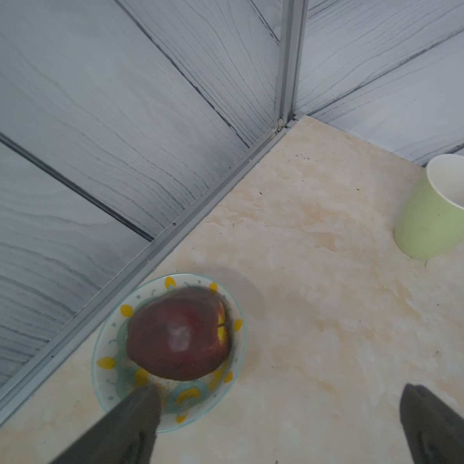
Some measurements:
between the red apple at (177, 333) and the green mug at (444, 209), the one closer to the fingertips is the red apple.
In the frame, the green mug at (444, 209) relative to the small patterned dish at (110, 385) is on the right.
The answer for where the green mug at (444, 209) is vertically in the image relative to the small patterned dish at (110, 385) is up.
